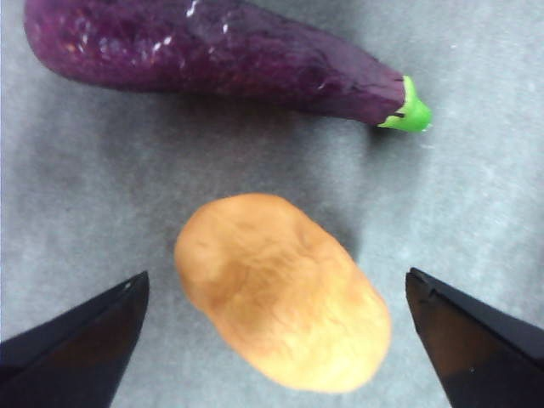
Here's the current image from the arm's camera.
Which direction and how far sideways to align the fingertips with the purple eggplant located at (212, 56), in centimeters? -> 2.3 centimeters to the left
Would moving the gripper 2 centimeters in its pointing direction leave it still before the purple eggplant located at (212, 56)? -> yep
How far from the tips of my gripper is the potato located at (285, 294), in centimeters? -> 0.5 centimeters
